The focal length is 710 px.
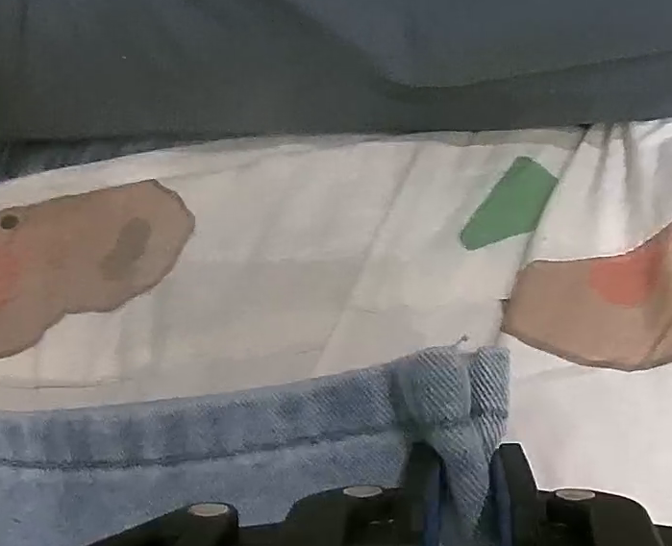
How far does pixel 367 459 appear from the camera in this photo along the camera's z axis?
0.146 meters

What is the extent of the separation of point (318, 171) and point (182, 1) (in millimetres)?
103

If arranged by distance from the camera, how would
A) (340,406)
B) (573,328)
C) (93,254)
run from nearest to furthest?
(340,406), (573,328), (93,254)

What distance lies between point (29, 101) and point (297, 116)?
14.8 centimetres

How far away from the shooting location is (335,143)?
345mm

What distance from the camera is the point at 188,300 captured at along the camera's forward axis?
30.5 cm

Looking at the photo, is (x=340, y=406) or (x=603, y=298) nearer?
(x=340, y=406)

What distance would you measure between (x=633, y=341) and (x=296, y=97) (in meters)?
0.184

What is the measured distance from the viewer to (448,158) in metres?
0.325

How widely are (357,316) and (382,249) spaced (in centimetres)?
3.4

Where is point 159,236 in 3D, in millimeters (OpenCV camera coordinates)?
(-84, -17, 329)

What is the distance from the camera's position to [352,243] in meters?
0.307

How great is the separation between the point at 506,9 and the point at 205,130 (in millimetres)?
162

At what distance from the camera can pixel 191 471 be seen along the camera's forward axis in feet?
0.521

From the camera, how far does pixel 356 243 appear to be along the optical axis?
0.307 meters

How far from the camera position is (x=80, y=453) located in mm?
162

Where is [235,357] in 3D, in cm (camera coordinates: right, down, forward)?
(-4.1, 3.3, 28.4)

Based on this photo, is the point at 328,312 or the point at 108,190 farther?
the point at 108,190

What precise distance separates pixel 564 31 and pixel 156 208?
203 mm

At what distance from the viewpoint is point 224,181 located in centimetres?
34.2

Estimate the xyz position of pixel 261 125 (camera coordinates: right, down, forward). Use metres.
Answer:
(-0.037, -0.071, 0.343)

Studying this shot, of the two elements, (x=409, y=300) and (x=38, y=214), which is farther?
(x=38, y=214)

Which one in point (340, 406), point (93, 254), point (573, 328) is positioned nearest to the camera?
point (340, 406)
